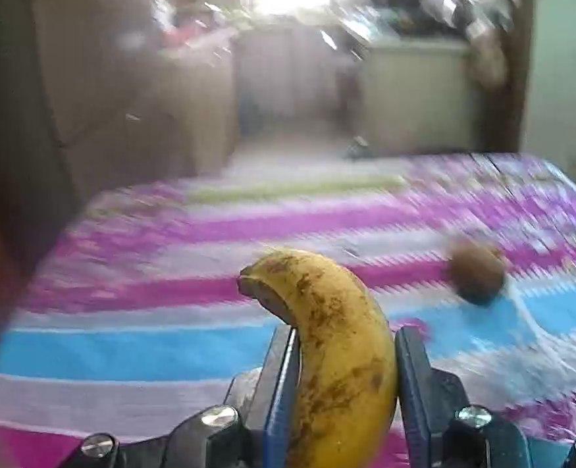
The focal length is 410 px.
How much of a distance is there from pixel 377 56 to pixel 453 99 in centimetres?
36.2

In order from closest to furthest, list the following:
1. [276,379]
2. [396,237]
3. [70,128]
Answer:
[276,379] < [396,237] < [70,128]

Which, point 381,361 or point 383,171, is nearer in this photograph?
point 381,361

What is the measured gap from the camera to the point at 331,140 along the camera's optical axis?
2.520m

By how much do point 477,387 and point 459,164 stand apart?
0.396 metres

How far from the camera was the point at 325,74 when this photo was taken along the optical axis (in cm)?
274.9

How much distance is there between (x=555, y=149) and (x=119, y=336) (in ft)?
5.406

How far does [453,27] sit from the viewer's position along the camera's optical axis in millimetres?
1464

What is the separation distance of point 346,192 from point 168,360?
0.995 ft

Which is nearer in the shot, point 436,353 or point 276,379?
point 276,379

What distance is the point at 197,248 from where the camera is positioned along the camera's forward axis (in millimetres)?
428

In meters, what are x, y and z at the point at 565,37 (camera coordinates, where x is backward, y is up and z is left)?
(-1.097, 0.746, -0.993)

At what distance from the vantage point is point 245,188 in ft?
1.769

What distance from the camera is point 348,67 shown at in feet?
6.290

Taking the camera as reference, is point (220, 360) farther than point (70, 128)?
No

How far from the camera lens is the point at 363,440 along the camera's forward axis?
9.1 cm

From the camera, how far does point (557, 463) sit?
0.191ft

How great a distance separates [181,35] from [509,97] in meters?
1.899

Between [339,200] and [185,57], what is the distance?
149.3 cm

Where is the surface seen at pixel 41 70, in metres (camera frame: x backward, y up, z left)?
(-0.696, 0.348, 0.539)

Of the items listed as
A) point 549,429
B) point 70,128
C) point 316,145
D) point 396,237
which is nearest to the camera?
point 549,429

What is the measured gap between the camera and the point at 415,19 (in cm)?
142.2

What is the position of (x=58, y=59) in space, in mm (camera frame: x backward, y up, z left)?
(-745, 391, 529)
